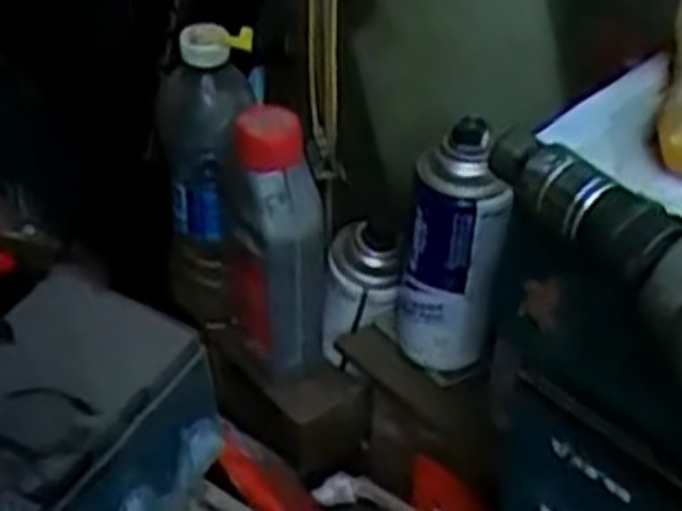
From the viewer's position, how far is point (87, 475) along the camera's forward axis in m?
0.552

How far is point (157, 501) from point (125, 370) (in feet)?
0.267

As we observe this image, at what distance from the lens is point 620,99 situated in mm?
421

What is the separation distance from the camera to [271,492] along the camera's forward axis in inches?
28.69

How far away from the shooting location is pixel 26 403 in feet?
1.839

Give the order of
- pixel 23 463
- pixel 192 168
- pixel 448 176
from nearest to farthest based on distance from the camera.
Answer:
1. pixel 23 463
2. pixel 448 176
3. pixel 192 168

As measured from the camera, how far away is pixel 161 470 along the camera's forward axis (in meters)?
0.603

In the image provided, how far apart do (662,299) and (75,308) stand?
353 millimetres

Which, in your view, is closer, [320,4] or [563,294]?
[563,294]

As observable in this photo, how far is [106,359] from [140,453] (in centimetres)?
4.9

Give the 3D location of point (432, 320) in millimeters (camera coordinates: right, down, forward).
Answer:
(57, 40, 750)

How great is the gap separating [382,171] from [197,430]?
31.6cm

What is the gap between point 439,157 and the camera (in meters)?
0.717

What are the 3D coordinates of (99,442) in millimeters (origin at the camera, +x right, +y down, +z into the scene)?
(-111, 86, 556)

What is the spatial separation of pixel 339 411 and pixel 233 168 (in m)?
0.186

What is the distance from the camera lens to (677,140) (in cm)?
37.6

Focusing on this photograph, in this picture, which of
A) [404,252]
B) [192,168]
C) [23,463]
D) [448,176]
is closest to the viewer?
[23,463]

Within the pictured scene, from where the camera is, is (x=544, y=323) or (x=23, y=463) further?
(x=23, y=463)

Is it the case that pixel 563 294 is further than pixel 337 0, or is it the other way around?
pixel 337 0

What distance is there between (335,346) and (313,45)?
20.9 cm

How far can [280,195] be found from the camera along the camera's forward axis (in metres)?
0.739

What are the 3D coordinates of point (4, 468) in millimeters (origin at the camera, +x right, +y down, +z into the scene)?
(-149, 95, 538)

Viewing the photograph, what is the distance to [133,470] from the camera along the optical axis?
0.579 metres
